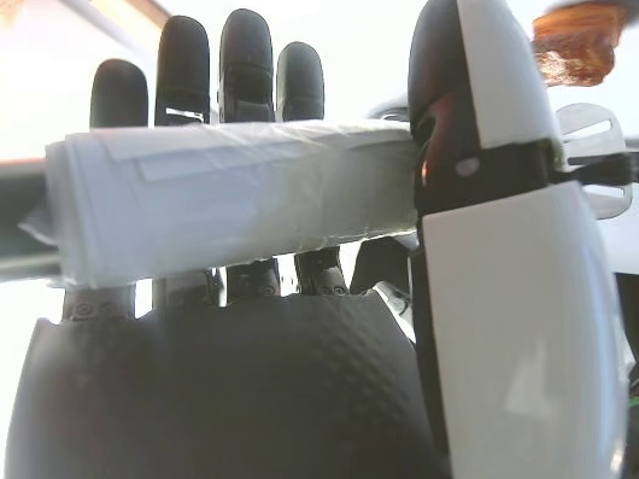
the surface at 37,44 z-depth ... 31.2 centimeters.
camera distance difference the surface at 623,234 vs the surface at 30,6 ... 15.9 centimeters.
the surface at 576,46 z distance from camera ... 18.7 centimeters.
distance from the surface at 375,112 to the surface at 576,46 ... 17.4 centimeters.
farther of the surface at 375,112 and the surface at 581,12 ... The surface at 375,112.
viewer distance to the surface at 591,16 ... 18.9 centimeters.
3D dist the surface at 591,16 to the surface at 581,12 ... 0.5 centimeters.
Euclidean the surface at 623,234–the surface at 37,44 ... 64.0 centimeters.
